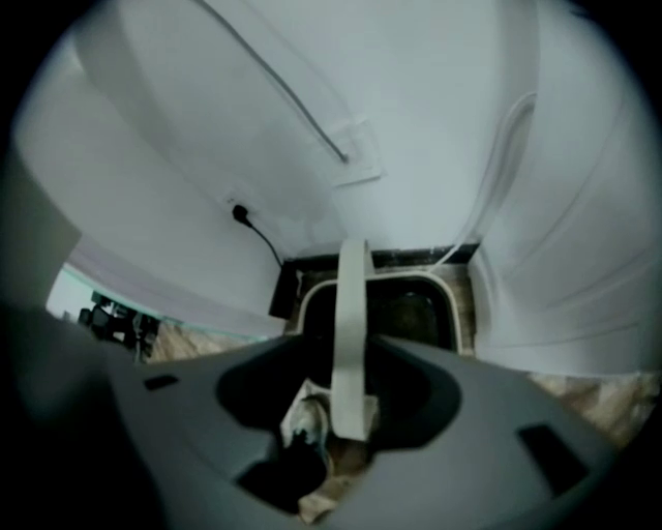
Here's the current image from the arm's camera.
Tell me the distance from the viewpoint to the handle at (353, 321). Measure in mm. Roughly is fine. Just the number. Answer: 95
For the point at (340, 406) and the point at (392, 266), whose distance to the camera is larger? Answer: point at (392, 266)
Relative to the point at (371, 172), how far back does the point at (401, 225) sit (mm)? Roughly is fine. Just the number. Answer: 96
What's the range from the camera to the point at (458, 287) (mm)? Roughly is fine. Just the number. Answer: 378
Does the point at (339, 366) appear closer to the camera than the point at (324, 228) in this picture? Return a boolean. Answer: True
